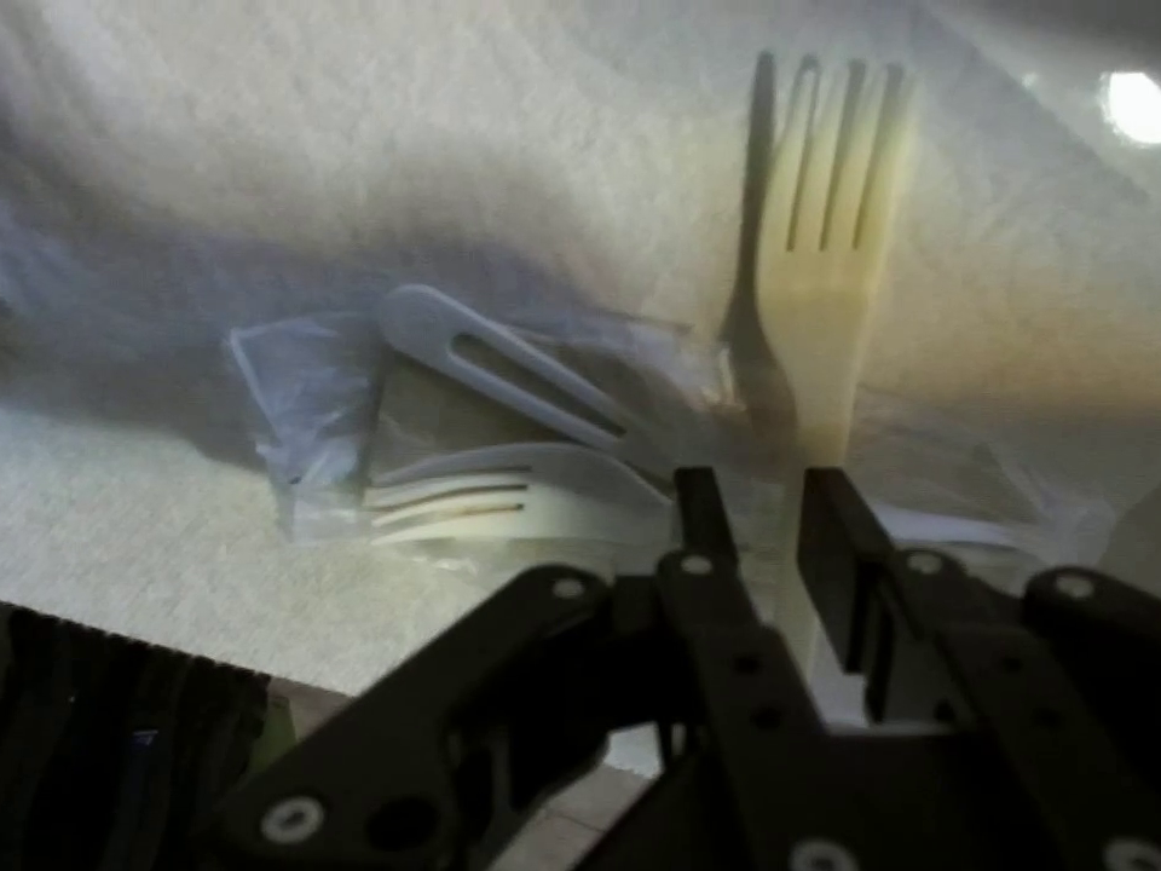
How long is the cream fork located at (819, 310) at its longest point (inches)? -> 2.0
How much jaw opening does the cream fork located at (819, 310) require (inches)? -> 0.8
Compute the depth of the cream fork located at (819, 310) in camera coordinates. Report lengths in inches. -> 5.7
